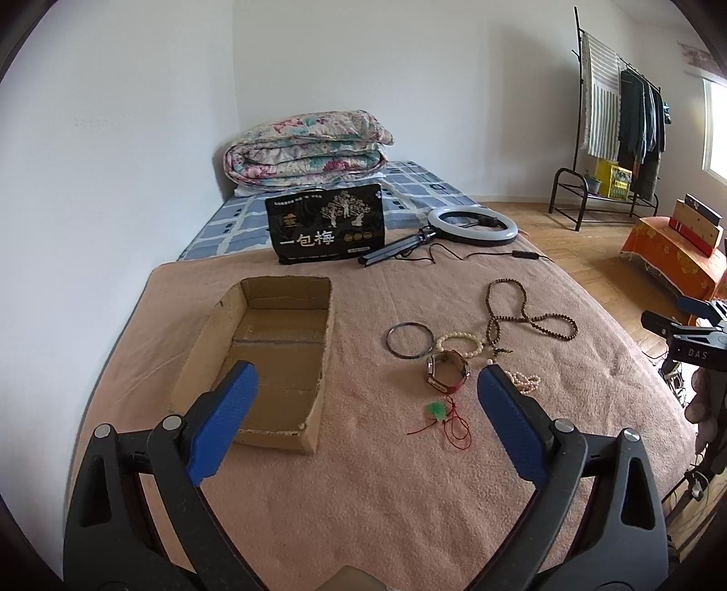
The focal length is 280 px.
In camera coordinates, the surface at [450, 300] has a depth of 46.6 cm.
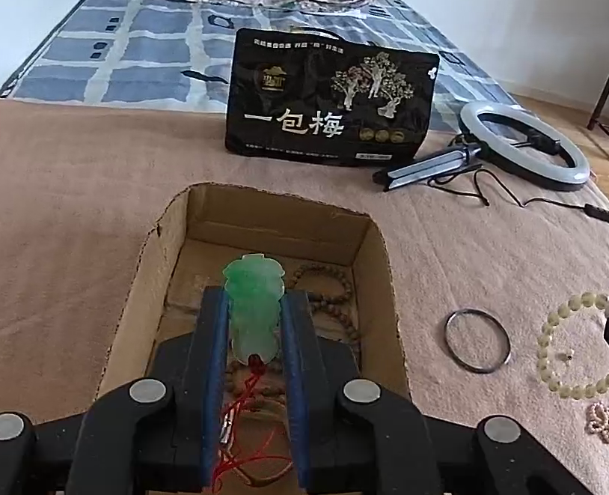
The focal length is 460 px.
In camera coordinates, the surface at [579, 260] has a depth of 51.4 cm.
